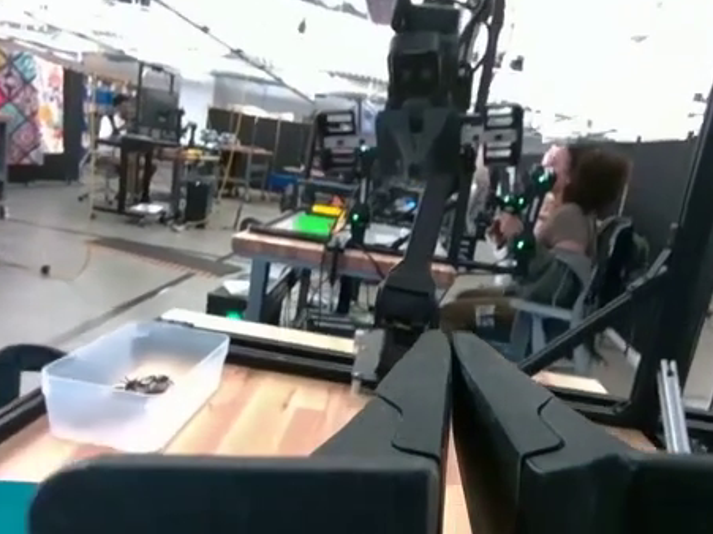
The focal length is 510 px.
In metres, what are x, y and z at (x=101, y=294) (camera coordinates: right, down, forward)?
(-1.692, 0.186, 3.598)

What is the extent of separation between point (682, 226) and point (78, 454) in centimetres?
74.7

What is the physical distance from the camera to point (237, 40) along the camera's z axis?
543.4 centimetres

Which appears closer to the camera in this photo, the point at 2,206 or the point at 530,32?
the point at 530,32

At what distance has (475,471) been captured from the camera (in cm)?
8.2

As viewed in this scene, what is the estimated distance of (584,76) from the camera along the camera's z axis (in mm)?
4405

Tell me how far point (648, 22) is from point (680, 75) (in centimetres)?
52.7

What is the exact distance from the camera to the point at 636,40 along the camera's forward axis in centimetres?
422.5

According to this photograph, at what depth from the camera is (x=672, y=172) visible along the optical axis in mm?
3327

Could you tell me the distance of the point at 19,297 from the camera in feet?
10.990

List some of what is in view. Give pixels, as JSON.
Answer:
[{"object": "dark trinkets", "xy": [144, 384]}]

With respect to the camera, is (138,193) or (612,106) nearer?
(612,106)

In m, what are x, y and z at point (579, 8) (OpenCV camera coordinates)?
(1.950, -2.263, 4.284)

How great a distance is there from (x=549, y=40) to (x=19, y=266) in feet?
15.217

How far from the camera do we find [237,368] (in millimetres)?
744

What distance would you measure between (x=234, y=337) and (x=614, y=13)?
4.800 meters

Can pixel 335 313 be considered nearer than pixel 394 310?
No

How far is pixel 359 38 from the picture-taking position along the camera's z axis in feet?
17.632
